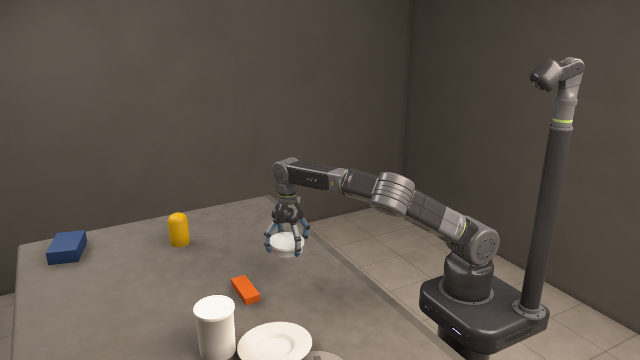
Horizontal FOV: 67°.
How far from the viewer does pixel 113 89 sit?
9.432 feet

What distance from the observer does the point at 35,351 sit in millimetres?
1303

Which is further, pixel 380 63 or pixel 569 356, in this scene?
pixel 380 63

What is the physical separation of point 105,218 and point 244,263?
1744mm

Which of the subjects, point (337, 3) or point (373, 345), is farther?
point (337, 3)

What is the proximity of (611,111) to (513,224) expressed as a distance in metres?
0.98

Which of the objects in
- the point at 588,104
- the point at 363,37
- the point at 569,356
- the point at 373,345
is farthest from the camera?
the point at 363,37

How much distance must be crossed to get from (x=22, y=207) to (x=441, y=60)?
2.89 metres

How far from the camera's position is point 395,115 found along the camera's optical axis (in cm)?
395.2

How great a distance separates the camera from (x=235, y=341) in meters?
1.34

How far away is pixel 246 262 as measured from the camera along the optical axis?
1.74 m

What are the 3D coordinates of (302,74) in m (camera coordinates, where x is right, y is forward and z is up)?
(-0.123, 3.437, 0.744)

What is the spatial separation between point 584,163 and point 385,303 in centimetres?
179.8

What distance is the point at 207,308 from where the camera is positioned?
4.101 ft

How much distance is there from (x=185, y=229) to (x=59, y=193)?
59.35 inches

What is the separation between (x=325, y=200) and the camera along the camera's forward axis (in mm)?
3879

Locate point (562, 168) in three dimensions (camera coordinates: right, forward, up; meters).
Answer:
(0.607, 1.219, 0.029)

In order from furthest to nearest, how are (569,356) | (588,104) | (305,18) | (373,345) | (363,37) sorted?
(363,37)
(305,18)
(588,104)
(569,356)
(373,345)

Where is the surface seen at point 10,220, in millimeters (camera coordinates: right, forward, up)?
(-1796, 2828, -235)

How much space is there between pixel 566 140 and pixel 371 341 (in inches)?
28.56

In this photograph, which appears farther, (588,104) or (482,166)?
(482,166)

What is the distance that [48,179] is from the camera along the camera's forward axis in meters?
2.86

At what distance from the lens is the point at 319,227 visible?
149.12 inches
